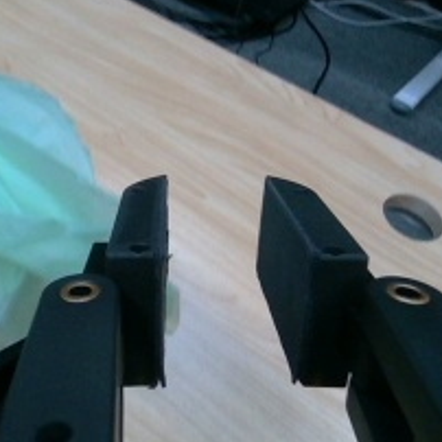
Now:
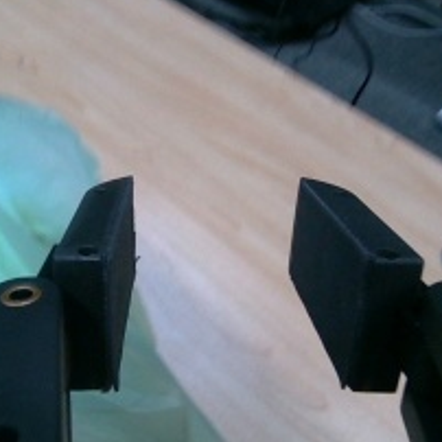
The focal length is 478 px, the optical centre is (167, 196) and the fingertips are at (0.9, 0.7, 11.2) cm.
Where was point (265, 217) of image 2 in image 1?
[228, 187]
